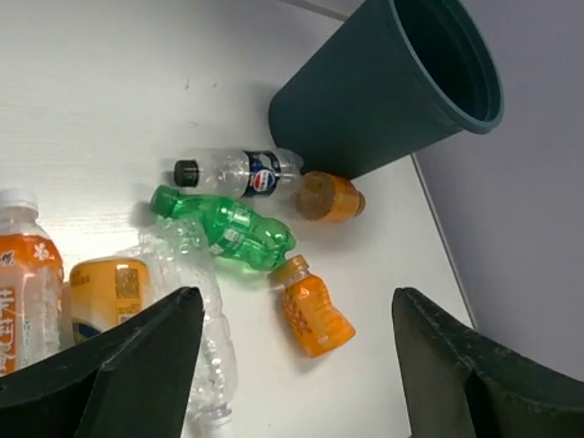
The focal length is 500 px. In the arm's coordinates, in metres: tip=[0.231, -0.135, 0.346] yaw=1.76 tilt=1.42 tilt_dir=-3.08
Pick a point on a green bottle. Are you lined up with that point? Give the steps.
Green bottle: at (248, 237)
Spot straight below the gripper: (16, 420)
Offset right in the image ≈ 0.163 m
Offset up in the image ≈ 0.194 m
Image right, in the arm's axes = (cos(yaw), sin(yaw)) = (cos(1.76), sin(1.76)) = (-0.188, 0.982)
Image up, in the arm's axes = (-sin(yaw), cos(yaw)) = (-0.982, -0.188)
Move = offset right × image right + offset up × image up = 0.163 × (-0.188, 0.982) + 0.194 × (-0.982, -0.188) = (-0.221, 0.124) m
Goal = tip + move = (0.231, -0.135) + (-0.221, 0.124) = (0.010, -0.011) m
Distance to move = √((-0.221)² + 0.124²) = 0.253 m
Lined up (within 0.02 m)? 0.253 ≥ 0.02, so no
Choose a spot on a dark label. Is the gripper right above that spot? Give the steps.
Dark label: at (265, 164)
Spot straight below the gripper: (16, 420)
Offset right in the image ≈ 0.174 m
Offset up in the image ≈ 0.286 m
Image right, in the arm's axes = (cos(yaw), sin(yaw)) = (cos(1.76), sin(1.76)) = (-0.188, 0.982)
Image up, in the arm's axes = (-sin(yaw), cos(yaw)) = (-0.982, -0.188)
Move = offset right × image right + offset up × image up = 0.174 × (-0.188, 0.982) + 0.286 × (-0.982, -0.188) = (-0.314, 0.117) m
Goal = tip + move = (0.231, -0.135) + (-0.314, 0.117) = (-0.083, -0.018) m
Distance to move = √((-0.314)² + 0.117²) = 0.335 m
Lined up (within 0.02 m)? 0.335 ≥ 0.02, so no
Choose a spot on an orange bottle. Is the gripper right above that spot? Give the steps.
Orange bottle: at (321, 329)
Spot straight below the gripper: (16, 420)
Offset right in the image ≈ 0.272 m
Offset up in the image ≈ 0.118 m
Image right, in the arm's axes = (cos(yaw), sin(yaw)) = (cos(1.76), sin(1.76)) = (-0.188, 0.982)
Image up, in the arm's axes = (-sin(yaw), cos(yaw)) = (-0.982, -0.188)
Move = offset right × image right + offset up × image up = 0.272 × (-0.188, 0.982) + 0.118 × (-0.982, -0.188) = (-0.167, 0.245) m
Goal = tip + move = (0.231, -0.135) + (-0.167, 0.245) = (0.064, 0.110) m
Distance to move = √((-0.167)² + 0.245²) = 0.297 m
Lined up (within 0.02 m)? 0.297 ≥ 0.02, so no
